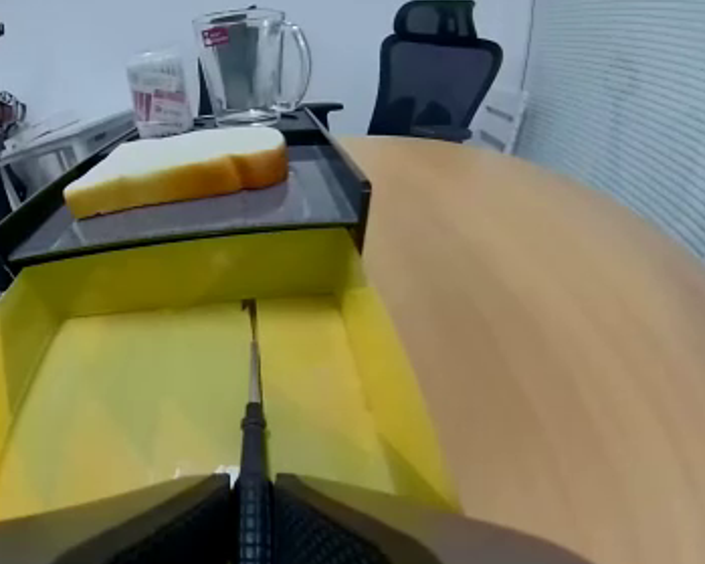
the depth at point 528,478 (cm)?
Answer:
Point 528,478 sits about 12.6 centimetres away.
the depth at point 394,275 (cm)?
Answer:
Point 394,275 sits about 23.3 centimetres away.
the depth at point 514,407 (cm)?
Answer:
Point 514,407 sits about 15.8 centimetres away.
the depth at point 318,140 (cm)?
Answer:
Point 318,140 sits about 25.3 centimetres away.
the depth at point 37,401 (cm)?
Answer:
Point 37,401 sits about 9.6 centimetres away.
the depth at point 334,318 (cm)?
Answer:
Point 334,318 sits about 17.7 centimetres away.
